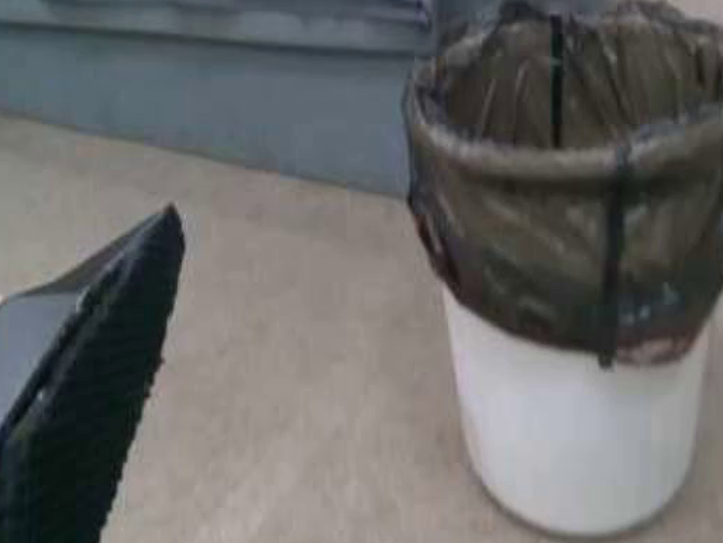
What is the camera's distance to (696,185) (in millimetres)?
405

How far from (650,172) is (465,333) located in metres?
0.154

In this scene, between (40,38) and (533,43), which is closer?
(533,43)

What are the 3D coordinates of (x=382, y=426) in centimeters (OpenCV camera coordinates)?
(2.0, 10.0, 60.7)

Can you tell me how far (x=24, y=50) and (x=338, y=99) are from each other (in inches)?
32.31

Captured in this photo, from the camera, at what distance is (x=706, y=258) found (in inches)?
16.76

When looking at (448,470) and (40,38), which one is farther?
(40,38)

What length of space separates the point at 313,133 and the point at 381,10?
0.246m

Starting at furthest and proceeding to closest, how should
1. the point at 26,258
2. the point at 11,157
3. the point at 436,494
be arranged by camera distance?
the point at 11,157, the point at 26,258, the point at 436,494

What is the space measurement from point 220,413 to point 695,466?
1.346 ft

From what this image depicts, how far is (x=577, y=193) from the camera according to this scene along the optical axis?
15.65 inches

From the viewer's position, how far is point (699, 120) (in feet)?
1.291

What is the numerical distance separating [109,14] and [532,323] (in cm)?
97.9

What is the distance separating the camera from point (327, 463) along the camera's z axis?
58.7cm

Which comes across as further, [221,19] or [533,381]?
[221,19]

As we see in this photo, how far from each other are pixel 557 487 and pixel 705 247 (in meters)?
0.155

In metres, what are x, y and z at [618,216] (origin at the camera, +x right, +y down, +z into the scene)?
(0.153, -0.024, 0.400)

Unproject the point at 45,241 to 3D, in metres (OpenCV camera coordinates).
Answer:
(-0.460, -0.034, 1.043)

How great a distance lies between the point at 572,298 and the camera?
0.417 metres

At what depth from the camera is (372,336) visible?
710 mm

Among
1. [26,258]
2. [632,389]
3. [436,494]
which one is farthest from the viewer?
[26,258]

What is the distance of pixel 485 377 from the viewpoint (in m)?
0.481

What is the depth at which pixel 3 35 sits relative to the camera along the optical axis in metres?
1.461
